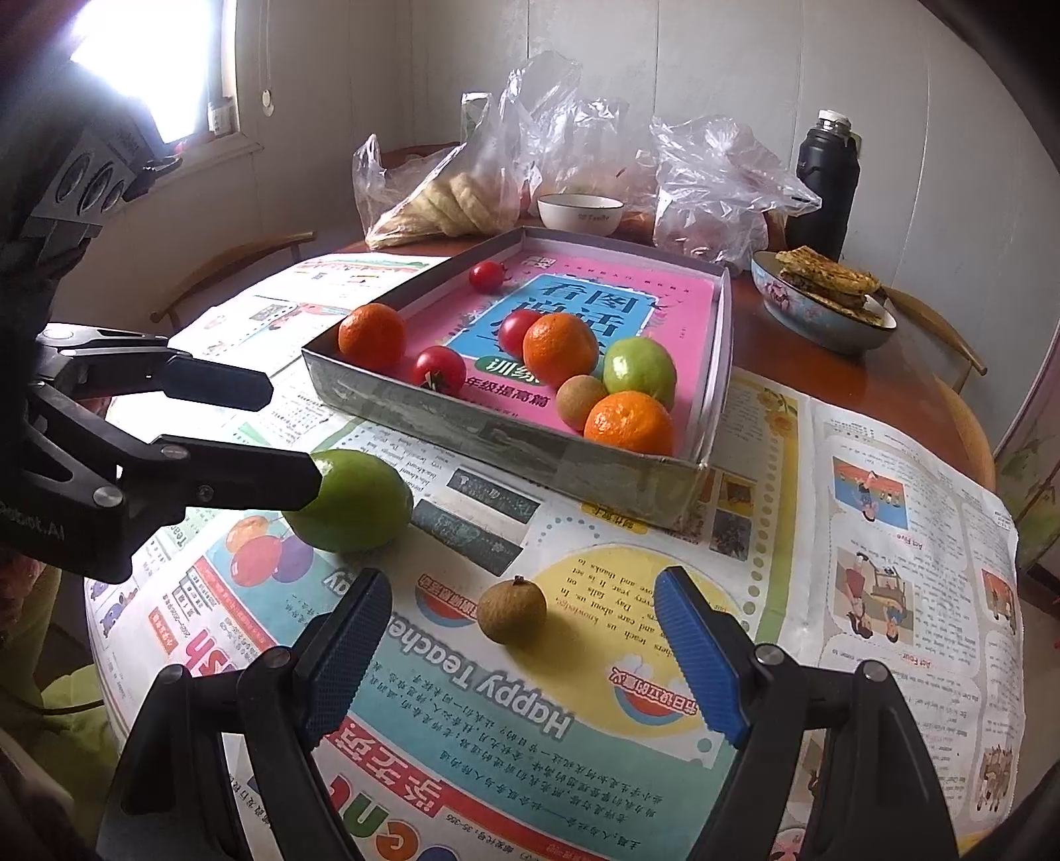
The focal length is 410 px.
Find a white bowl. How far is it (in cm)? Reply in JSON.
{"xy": [576, 213], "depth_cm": 42.4}
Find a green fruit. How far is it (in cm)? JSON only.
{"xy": [362, 506], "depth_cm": 14.0}
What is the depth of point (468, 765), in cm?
10.4
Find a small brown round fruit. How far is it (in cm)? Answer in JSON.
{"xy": [513, 608], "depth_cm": 12.5}
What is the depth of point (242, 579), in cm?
14.5
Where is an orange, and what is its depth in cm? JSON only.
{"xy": [561, 348], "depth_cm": 20.0}
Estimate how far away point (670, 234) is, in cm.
41.2
